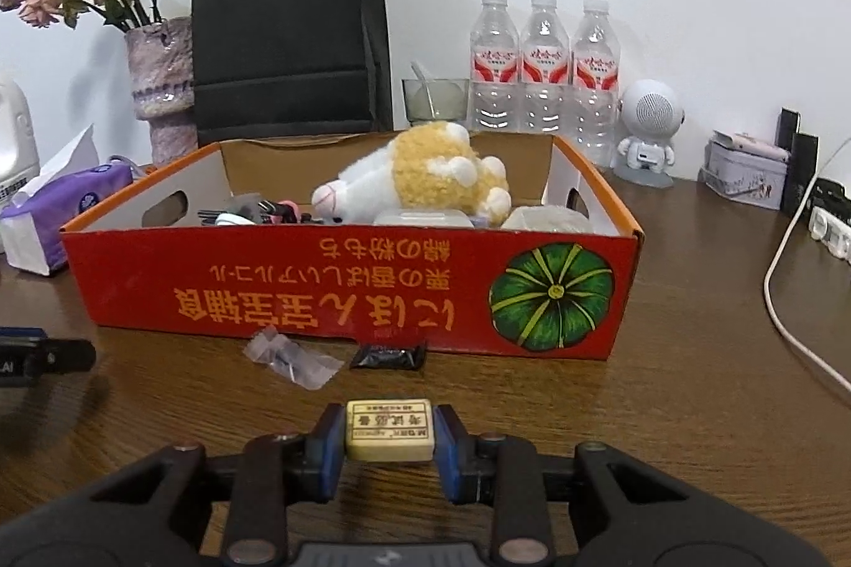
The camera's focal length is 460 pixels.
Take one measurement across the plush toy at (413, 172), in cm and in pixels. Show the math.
Physical span ≈ 11.6 cm
Opposite edges: (341, 171), (505, 174)
Span in the image = √((505 - 341)² + (174 - 171)²) = 164 px
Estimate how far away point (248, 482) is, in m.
0.076
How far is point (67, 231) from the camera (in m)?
0.237
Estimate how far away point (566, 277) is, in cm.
19.8
